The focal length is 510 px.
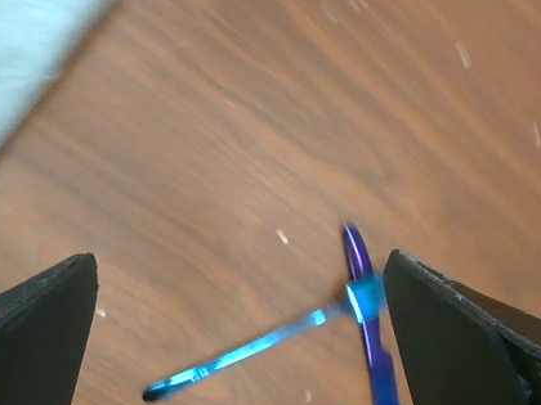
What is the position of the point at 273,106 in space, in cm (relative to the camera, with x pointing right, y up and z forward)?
(0.2, 7.0, 36.7)

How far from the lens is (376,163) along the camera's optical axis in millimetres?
382

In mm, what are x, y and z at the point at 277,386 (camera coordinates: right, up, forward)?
(5, -137, 376)

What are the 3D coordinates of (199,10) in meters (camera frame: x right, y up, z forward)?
(-0.051, 0.136, 0.355)

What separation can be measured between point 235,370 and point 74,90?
9.08 inches

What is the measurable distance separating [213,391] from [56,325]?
278 mm

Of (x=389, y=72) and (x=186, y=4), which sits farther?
(x=389, y=72)

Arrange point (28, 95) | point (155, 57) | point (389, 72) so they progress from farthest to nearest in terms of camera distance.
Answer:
point (389, 72), point (155, 57), point (28, 95)

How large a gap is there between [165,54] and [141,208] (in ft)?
0.361

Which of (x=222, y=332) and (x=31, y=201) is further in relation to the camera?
(x=222, y=332)

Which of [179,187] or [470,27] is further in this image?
[470,27]

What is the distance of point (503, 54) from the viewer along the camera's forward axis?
1.299 ft

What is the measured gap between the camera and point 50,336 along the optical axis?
110mm

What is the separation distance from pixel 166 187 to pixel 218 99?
7.2 centimetres

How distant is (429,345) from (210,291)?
26.3cm

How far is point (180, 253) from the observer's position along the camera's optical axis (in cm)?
36.0

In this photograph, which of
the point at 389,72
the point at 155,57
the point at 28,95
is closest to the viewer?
the point at 28,95

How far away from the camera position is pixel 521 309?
0.407 metres

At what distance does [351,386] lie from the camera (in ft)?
1.266

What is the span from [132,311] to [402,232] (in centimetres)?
20.8

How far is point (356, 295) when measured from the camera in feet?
1.193

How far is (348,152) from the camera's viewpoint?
0.378m

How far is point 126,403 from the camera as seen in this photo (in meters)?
0.358
